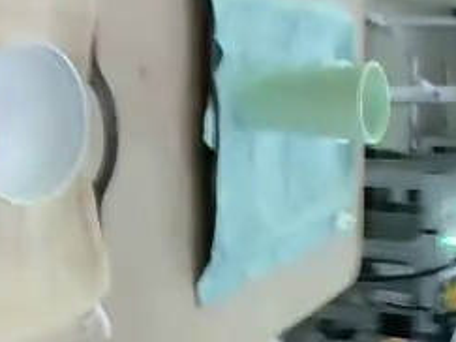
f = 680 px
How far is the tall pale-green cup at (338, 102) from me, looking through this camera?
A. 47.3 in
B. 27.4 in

B

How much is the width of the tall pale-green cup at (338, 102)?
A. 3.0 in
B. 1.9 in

A

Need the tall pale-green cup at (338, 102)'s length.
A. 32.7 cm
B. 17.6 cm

B

